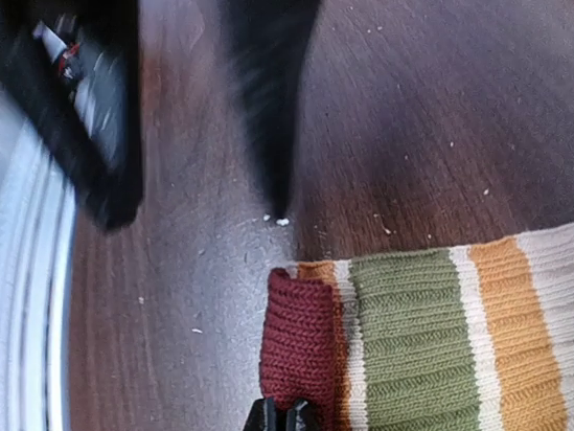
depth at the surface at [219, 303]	0.126 m.
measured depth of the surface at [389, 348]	0.093 m.
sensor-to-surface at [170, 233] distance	0.149 m.
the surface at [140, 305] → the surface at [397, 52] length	0.160 m.
